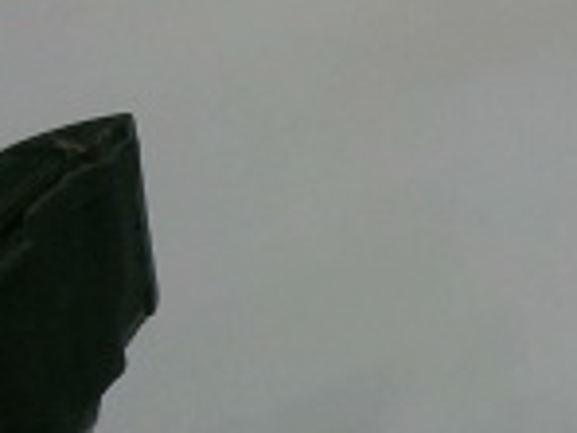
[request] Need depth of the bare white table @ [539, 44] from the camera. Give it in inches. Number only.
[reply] 11.7
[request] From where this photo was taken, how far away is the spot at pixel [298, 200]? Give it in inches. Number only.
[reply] 10.3
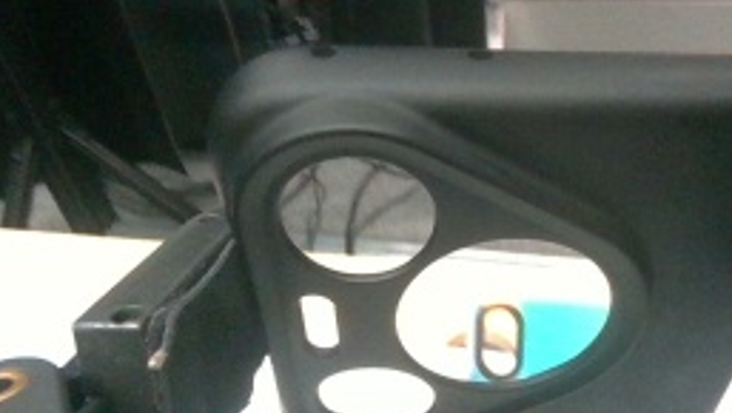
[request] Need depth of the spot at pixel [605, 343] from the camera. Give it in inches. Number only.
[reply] 3.1
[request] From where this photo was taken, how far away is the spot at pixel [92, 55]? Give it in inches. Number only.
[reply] 57.3
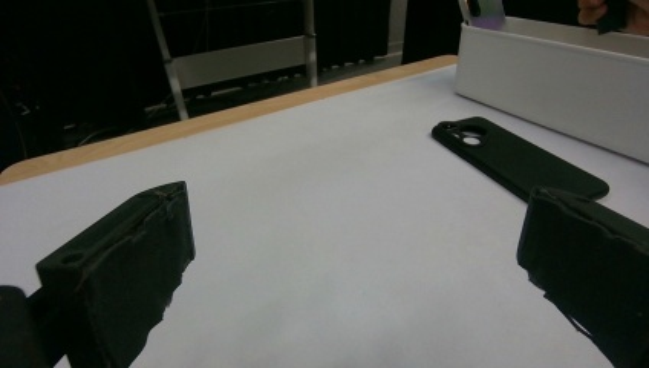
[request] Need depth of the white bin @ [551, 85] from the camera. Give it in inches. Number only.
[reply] 14.6
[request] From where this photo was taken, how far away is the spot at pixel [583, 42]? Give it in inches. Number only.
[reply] 16.0
